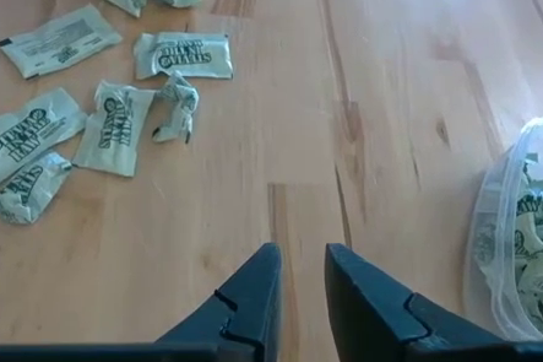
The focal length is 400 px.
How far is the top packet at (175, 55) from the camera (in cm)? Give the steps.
True size ≈ 5.9 cm
Opposite edges: (135, 56), (229, 55)
Apparent size = √((229 − 135)² + (56 − 55)²) = 94 px
Depth = focal length × true size / apparent size = 400 × 5.9 / 94 = 25.1 cm
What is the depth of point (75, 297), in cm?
18.6
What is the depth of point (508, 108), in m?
0.302
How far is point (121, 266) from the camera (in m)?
0.196
